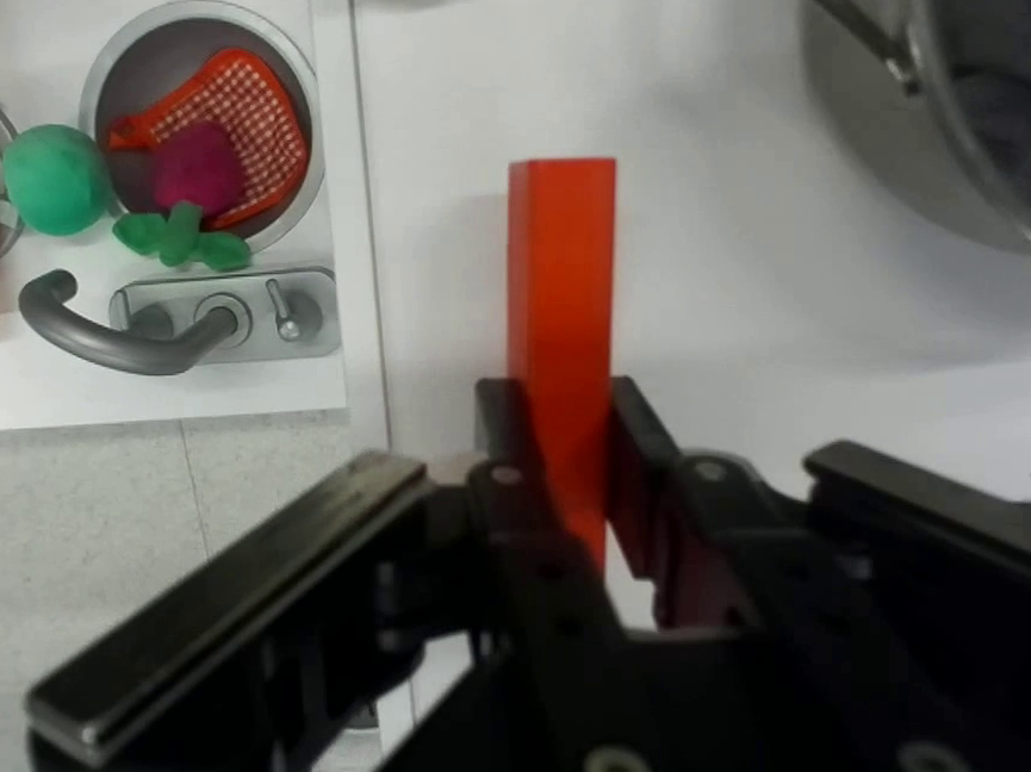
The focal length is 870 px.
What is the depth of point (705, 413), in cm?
20.7
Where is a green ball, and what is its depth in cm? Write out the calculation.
Position in the image: (60, 190)
Opposite edges: (39, 126), (74, 232)
Size in the image = sqrt((74 - 39)^2 + (232 - 126)^2) = 112 px
Actual size ≈ 6.5 cm
Depth = focal length * actual size / size in the image = 870 * 6.5 / 112 = 50.5 cm
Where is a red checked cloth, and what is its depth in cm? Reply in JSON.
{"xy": [235, 97], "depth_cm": 59.1}
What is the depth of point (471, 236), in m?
0.197
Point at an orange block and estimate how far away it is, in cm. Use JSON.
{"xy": [558, 190], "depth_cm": 15.0}
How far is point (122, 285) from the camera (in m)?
0.583
